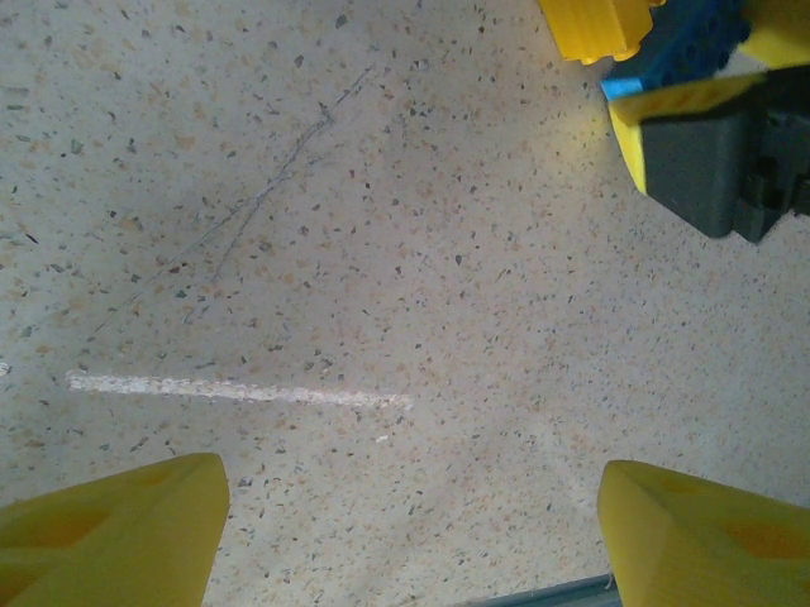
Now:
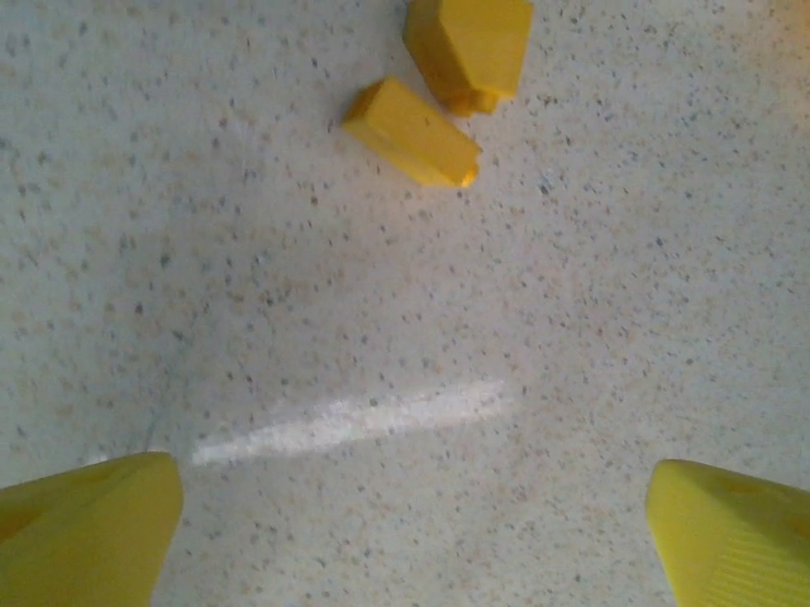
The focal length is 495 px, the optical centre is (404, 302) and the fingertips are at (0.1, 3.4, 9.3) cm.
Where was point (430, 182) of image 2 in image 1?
[568, 58]
